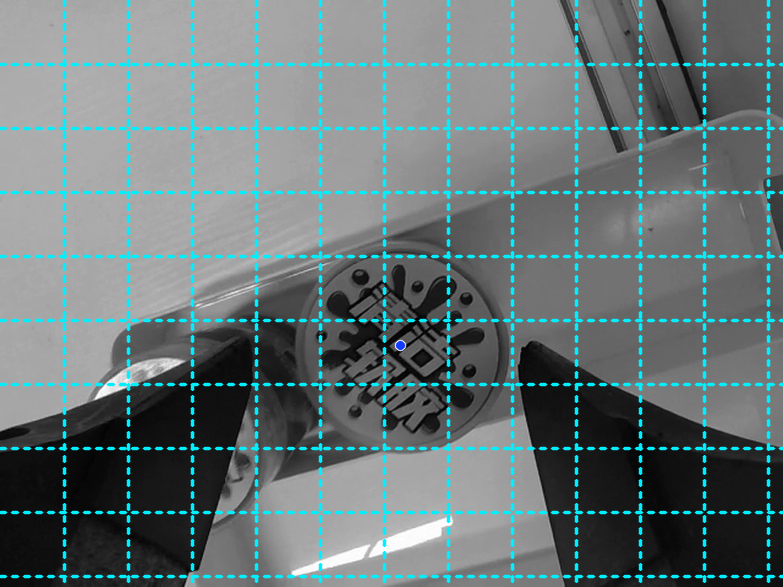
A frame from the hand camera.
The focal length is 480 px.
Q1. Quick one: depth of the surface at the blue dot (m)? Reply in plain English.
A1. It's 0.141 meters away.

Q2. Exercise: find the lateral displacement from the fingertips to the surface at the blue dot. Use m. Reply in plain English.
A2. I'd say 0.005 meters to the right.

